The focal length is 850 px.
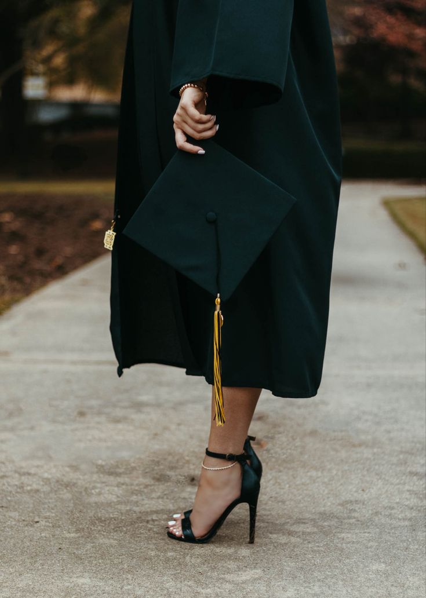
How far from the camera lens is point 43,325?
500 centimetres

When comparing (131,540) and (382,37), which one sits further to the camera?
(382,37)

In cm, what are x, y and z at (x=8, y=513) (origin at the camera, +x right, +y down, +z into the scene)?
(-60, 63, 252)

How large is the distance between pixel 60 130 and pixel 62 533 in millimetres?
36865

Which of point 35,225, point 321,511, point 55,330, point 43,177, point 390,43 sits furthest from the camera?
point 390,43

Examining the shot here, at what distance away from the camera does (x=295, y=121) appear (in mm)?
2150

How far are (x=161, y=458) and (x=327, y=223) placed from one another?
1.17 meters

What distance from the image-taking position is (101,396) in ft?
12.1

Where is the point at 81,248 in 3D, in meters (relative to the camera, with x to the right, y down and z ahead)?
(-1.30, -0.50, 8.45)

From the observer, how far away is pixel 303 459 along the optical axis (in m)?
2.98

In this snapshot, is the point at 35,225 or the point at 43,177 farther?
the point at 43,177

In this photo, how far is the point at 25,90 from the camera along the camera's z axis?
29.5m

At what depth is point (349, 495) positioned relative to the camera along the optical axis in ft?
8.78

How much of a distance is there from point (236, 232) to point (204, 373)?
1.50ft

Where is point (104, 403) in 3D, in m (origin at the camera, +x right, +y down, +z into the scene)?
(-0.46, 0.44, 3.60)

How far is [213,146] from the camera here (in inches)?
80.2

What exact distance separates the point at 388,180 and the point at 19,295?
18892 mm

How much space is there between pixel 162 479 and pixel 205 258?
105cm

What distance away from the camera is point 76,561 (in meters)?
2.21

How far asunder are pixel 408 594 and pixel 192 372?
0.82 m

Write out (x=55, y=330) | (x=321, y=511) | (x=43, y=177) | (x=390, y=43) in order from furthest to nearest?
(x=390, y=43) > (x=43, y=177) > (x=55, y=330) > (x=321, y=511)

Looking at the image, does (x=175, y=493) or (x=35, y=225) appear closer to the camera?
(x=175, y=493)

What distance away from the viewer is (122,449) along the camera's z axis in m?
3.07
